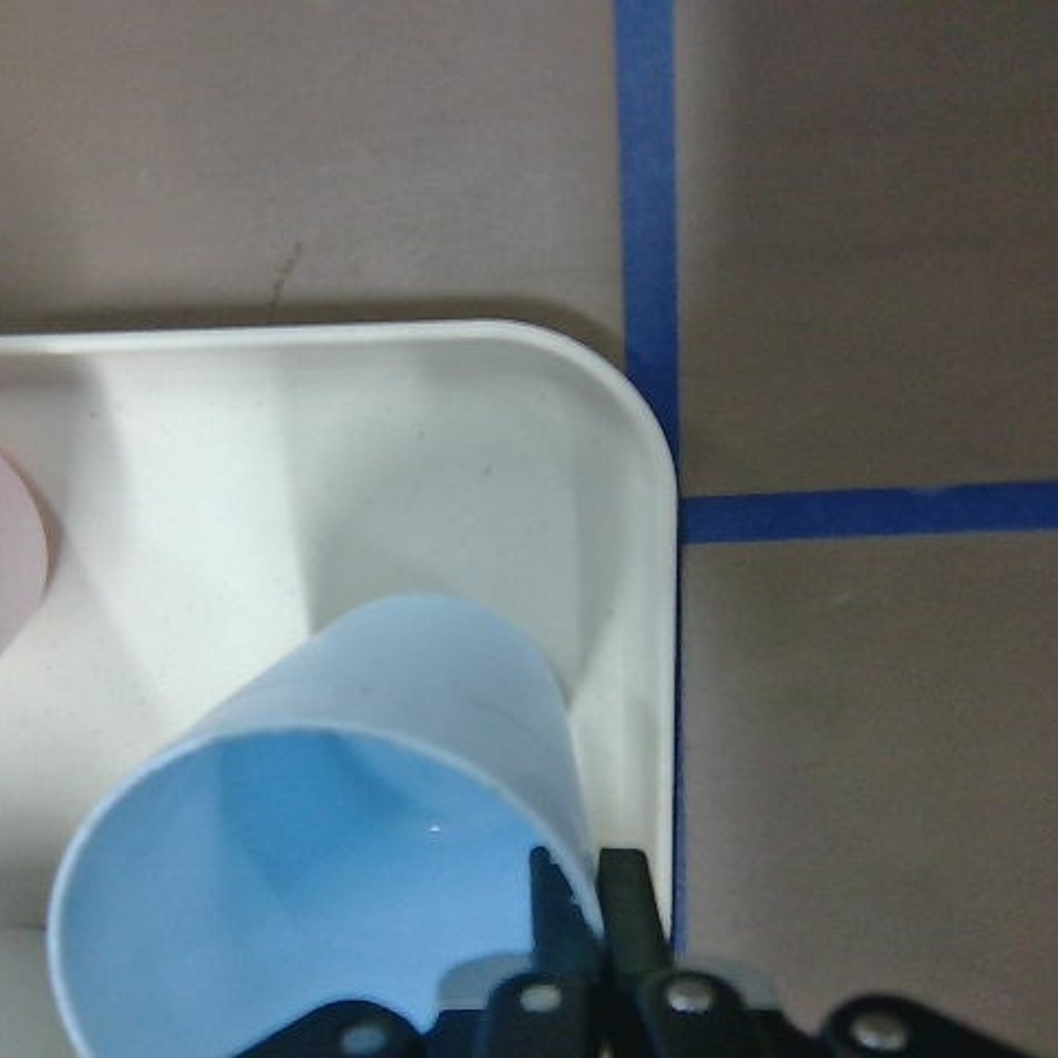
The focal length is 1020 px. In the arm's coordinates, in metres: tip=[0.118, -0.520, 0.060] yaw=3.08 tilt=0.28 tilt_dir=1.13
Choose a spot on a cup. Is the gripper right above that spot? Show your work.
Cup: at (325, 847)
Going straight down, the gripper lands at: (607, 707)
Error right in the image ≈ -0.054 m
Error up in the image ≈ -0.017 m
Image right, in the arm's axes = (cos(yaw), sin(yaw)) = (cos(3.08), sin(3.08)) = (-0.998, 0.062)
Image up, in the arm's axes = (-sin(yaw), cos(yaw)) = (-0.062, -0.998)
Move = error right × image right + error up × image up = -0.054 × (-0.998, 0.062) + (-0.017) × (-0.062, -0.998) = (0.055, 0.014) m
New position = tip + move = (0.118, -0.520) + (0.055, 0.014) = (0.173, -0.506) m
Distance to move = √(0.055² + 0.014²) = 0.057 m
Lined up (within 0.02 m)? 0.057 ≥ 0.02, so no
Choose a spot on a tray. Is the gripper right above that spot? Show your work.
Tray: at (245, 483)
Going straight down, the gripper lands at: (607, 707)
Error right in the image ≈ -0.074 m
Error up in the image ≈ 0.047 m
Image right, in the arm's axes = (cos(yaw), sin(yaw)) = (cos(3.08), sin(3.08)) = (-0.998, 0.062)
Image up, in the arm's axes = (-sin(yaw), cos(yaw)) = (-0.062, -0.998)
Move = error right × image right + error up × image up = -0.074 × (-0.998, 0.062) + 0.047 × (-0.062, -0.998) = (0.071, -0.051) m
New position = tip + move = (0.118, -0.520) + (0.071, -0.051) = (0.189, -0.571) m
Distance to move = √(0.071² + (-0.051)²) = 0.087 m
Lined up (within 0.02 m)? 0.087 ≥ 0.02, so no
